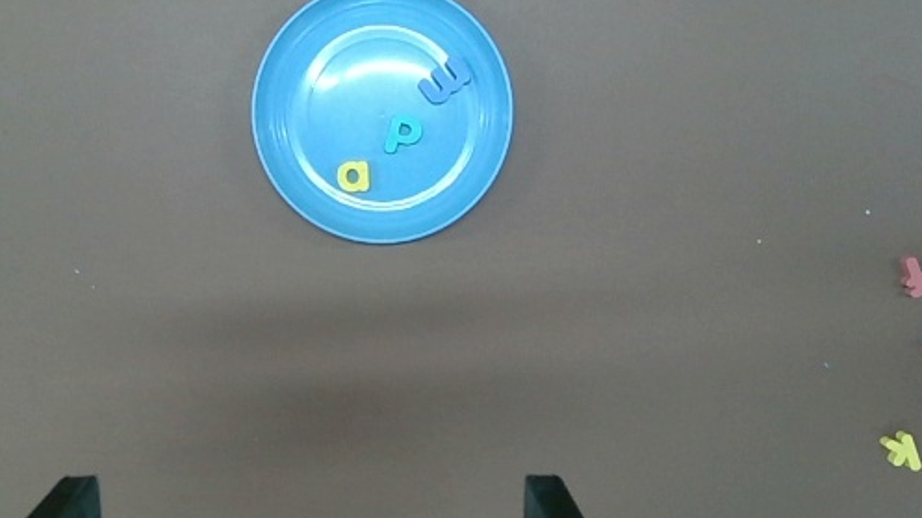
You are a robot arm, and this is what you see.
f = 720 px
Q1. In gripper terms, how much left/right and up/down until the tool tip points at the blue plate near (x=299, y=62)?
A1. You'd go 1.4 inches left and 5.8 inches up.

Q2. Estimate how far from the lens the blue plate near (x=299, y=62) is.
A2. 21.7 inches or so.

